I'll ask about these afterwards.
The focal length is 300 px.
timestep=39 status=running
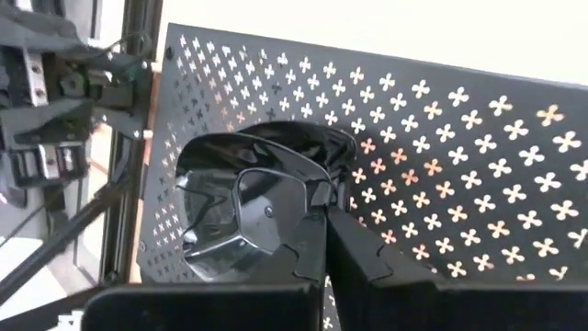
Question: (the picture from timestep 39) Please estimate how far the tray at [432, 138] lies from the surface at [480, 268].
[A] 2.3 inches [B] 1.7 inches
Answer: A

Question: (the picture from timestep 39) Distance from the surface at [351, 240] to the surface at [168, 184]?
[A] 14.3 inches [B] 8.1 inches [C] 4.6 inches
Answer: B

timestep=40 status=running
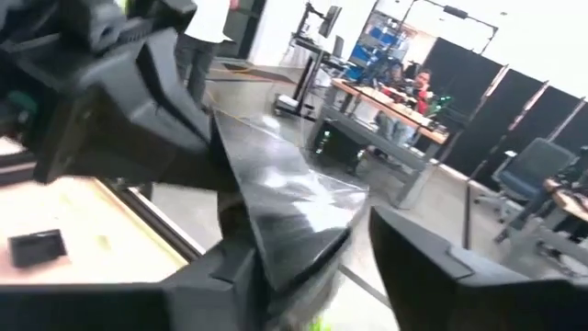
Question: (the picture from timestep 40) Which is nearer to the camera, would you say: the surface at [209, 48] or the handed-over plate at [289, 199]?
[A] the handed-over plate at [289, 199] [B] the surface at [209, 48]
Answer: A

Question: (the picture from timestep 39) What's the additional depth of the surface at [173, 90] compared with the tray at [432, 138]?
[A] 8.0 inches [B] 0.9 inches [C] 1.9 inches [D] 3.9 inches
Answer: D

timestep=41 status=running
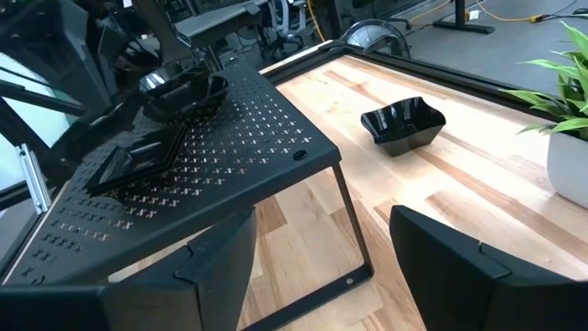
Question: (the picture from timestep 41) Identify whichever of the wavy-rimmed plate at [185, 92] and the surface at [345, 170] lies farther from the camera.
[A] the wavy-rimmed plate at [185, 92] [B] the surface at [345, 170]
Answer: B

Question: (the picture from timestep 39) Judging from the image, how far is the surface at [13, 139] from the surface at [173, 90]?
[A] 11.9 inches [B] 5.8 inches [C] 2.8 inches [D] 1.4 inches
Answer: B

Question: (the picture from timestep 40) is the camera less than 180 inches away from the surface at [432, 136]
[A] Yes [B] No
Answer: A

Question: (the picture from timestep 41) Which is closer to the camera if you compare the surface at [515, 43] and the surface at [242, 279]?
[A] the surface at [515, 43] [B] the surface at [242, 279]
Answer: B

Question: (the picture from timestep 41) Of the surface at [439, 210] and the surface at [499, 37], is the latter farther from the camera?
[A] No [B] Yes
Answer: B

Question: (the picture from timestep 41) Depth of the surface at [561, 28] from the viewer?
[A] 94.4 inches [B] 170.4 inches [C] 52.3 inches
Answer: A

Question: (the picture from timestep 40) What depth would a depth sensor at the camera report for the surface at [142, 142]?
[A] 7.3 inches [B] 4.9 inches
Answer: B

